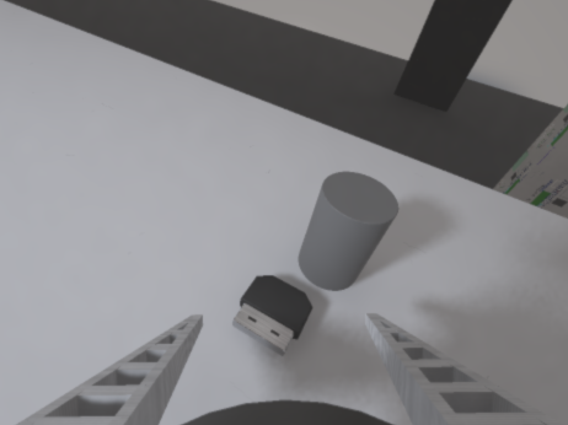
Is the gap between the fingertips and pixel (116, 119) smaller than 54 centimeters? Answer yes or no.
Yes.

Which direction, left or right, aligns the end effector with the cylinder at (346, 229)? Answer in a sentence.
To center on the cylinder at (346, 229), the arm must translate right.

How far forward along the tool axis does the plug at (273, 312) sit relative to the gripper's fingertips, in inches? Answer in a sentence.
The remaining forward travel before the fingers are even with the plug at (273, 312) is 0.7 inches.

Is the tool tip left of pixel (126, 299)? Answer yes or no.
No.

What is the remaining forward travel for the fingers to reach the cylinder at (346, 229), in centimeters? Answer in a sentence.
Along where the gripper points, the separation between its tips and the cylinder at (346, 229) is 1.5 centimeters.

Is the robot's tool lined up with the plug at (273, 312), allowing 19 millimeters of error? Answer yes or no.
Yes.

